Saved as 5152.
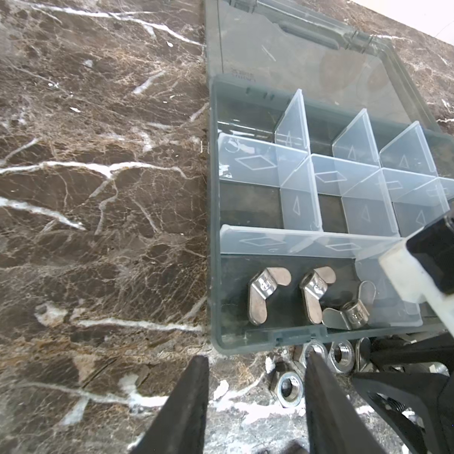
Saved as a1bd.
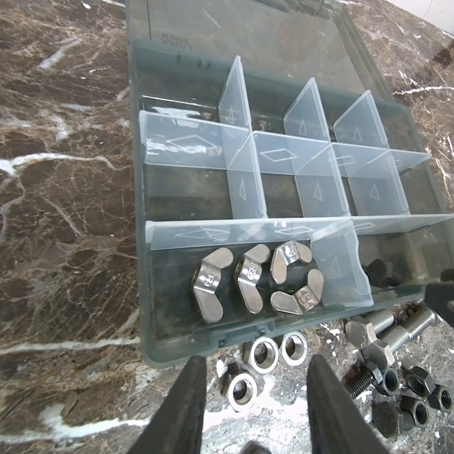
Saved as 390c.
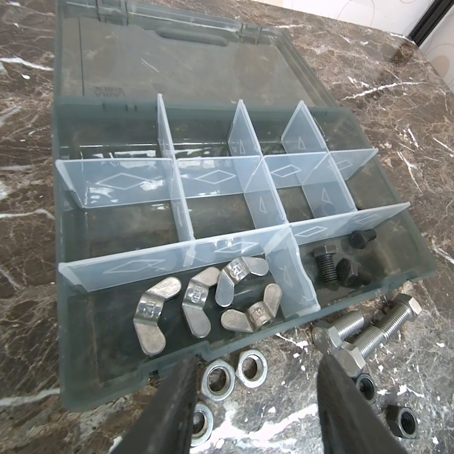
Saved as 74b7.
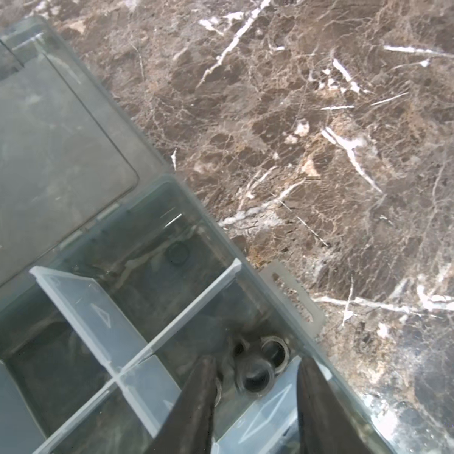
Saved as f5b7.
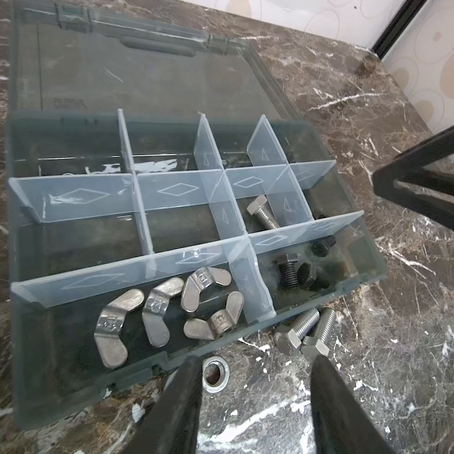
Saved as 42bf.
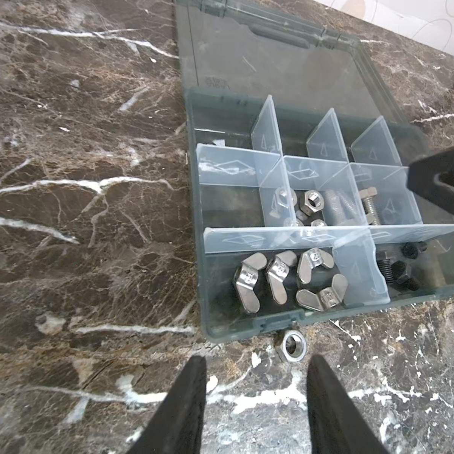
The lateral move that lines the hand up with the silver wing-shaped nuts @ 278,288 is 2.1 cm to the right.
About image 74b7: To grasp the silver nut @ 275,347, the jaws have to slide right.
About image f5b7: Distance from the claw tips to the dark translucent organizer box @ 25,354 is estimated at 13.5 cm.
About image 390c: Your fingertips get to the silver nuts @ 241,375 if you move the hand 1.0 cm to the left, 8.4 cm down and 5.8 cm forward.
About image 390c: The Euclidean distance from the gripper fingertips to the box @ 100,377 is 13.3 cm.
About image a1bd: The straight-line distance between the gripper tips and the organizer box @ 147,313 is 6.8 cm.
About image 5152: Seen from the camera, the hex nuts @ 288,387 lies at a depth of 19.4 cm.
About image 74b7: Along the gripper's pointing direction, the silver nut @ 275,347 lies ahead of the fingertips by 5.3 cm.
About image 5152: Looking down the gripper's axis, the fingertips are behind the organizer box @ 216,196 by 10.3 cm.
